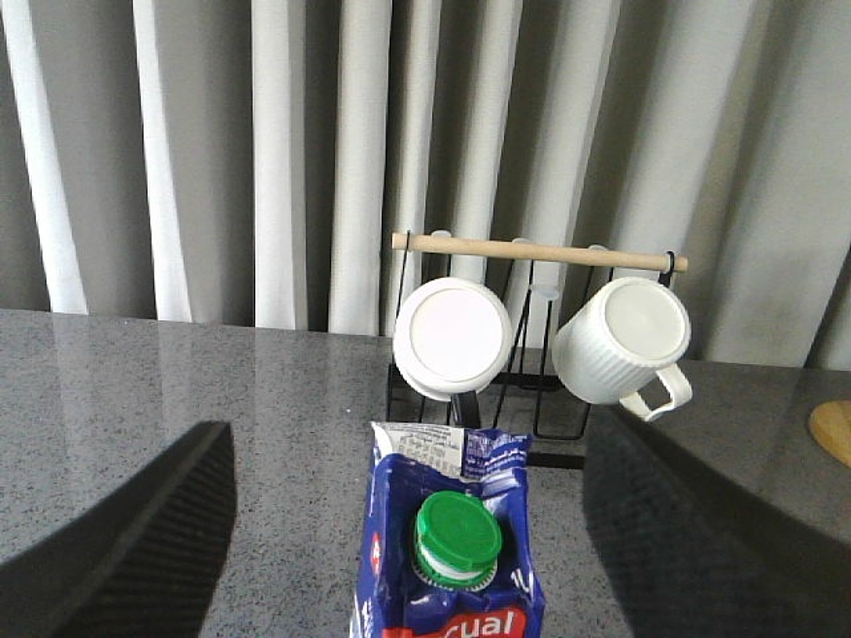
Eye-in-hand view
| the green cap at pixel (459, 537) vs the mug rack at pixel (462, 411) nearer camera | green cap |
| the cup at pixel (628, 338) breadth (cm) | 10 |
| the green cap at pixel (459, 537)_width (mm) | 30 |
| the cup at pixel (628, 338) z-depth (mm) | 484 |
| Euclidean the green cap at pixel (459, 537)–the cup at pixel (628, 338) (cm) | 30 |
